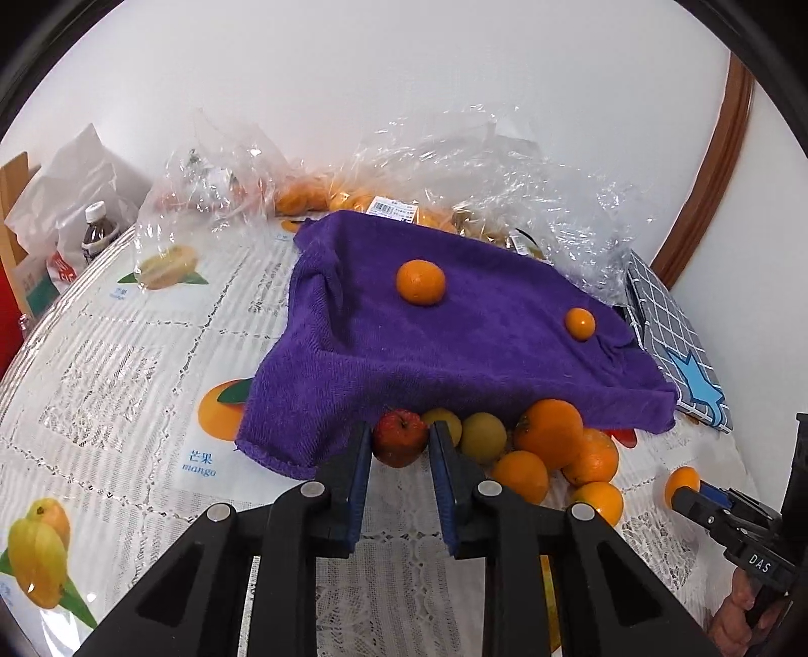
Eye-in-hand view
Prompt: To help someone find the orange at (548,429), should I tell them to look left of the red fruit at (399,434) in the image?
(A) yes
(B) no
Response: B

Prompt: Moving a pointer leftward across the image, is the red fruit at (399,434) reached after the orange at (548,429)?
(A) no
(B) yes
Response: B

